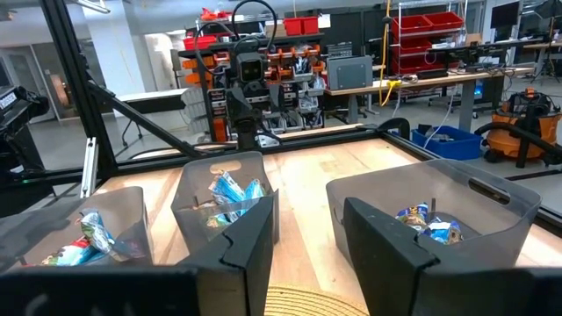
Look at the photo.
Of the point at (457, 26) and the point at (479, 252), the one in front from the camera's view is the point at (479, 252).
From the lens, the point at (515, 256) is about thirty centimetres away.
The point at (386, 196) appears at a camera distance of thirty-nine centimetres.
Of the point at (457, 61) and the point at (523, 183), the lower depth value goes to the point at (523, 183).
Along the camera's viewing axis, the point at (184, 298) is four centimetres out.
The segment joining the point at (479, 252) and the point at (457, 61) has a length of three hundred ninety-four centimetres.
